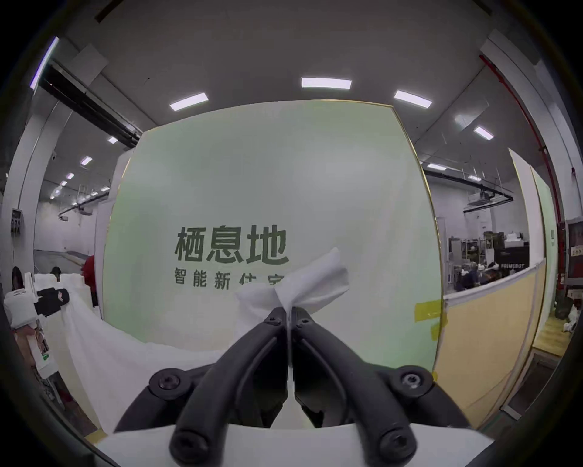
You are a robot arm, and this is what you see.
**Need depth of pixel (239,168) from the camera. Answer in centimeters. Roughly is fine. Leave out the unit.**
45

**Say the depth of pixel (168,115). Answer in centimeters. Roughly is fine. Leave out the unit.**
348

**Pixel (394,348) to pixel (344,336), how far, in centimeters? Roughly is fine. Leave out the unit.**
14

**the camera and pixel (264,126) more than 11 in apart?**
yes

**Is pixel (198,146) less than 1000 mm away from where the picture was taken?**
yes

